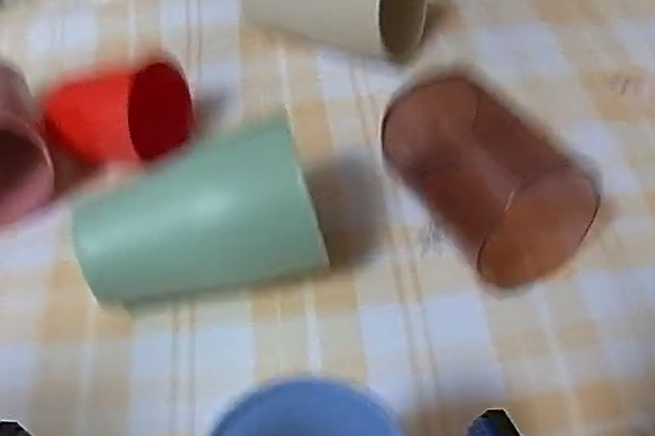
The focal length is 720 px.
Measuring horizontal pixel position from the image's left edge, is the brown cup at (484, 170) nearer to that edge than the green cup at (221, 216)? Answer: no
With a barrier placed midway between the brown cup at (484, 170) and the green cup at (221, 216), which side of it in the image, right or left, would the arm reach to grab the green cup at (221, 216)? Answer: left
